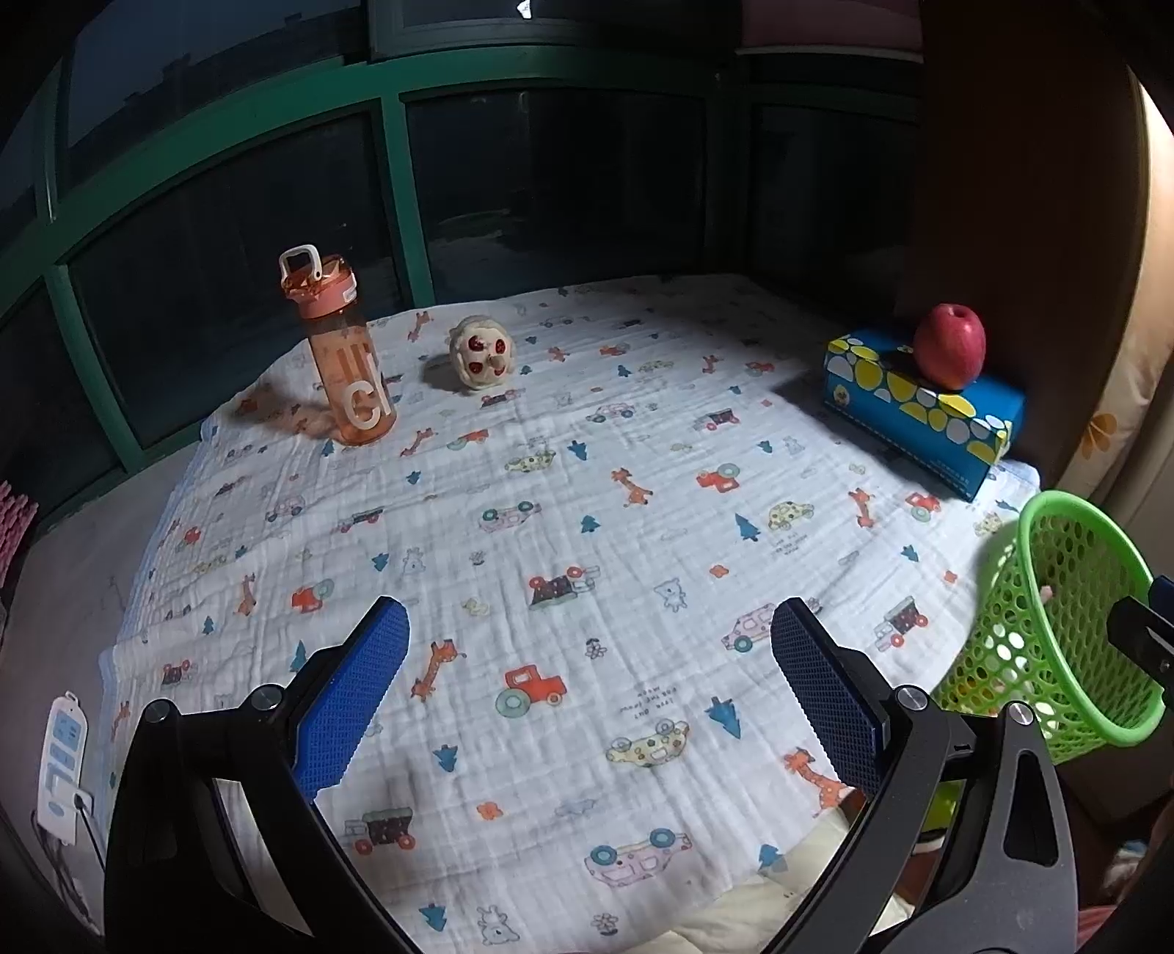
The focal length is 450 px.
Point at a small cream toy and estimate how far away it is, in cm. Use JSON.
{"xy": [481, 357], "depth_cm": 50.9}
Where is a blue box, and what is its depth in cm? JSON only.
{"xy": [925, 412], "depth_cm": 35.0}
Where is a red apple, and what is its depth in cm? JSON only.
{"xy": [949, 346], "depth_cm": 31.3}
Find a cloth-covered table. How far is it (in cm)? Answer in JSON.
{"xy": [588, 478], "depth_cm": 41.5}
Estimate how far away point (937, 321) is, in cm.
32.2
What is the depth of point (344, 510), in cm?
39.6
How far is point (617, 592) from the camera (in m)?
0.319
